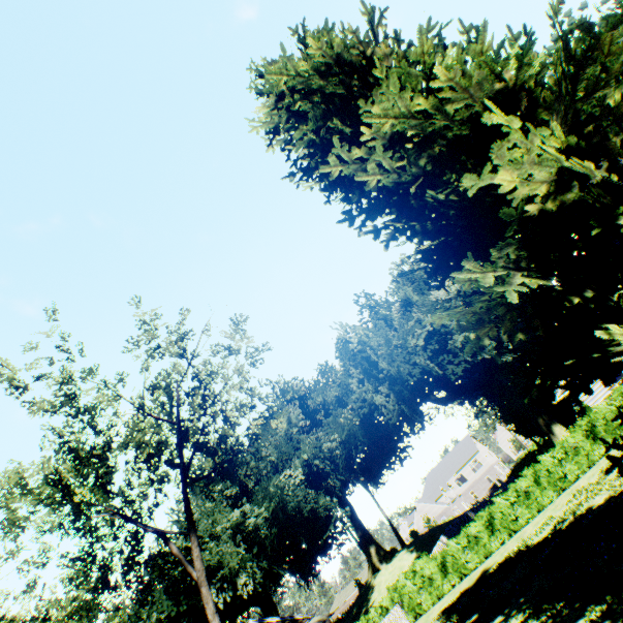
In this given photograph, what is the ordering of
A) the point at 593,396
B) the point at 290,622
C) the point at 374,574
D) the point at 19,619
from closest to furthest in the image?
1. the point at 593,396
2. the point at 290,622
3. the point at 19,619
4. the point at 374,574

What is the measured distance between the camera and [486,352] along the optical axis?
29.0 metres

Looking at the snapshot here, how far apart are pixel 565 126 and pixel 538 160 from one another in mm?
672

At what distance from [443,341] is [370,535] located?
35.5 m

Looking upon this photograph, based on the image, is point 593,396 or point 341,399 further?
point 341,399

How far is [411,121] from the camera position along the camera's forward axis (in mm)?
7563

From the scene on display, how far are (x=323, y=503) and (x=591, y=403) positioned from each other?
2801cm

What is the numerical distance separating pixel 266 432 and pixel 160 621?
2236cm

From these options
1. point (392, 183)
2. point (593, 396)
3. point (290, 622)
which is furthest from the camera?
point (290, 622)

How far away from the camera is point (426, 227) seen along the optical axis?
9379 millimetres

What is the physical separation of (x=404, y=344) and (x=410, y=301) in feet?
33.6

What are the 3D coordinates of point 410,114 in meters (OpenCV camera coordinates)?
(2.27, -4.51, 7.44)

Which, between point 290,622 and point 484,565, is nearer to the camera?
point 484,565

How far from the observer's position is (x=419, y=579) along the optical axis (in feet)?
76.4

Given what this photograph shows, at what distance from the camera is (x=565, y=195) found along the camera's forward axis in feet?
22.0

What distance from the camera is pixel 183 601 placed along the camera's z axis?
101ft

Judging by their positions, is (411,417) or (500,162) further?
(411,417)

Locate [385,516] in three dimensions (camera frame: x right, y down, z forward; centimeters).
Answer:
(1167, 3197, 5242)

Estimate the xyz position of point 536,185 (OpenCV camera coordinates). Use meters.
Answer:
(4.32, -2.42, 6.27)

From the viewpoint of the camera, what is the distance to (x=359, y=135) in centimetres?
1044

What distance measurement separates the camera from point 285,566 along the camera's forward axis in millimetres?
36335

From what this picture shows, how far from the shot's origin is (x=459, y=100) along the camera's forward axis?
716 cm

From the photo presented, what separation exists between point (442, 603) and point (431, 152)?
85.3 ft
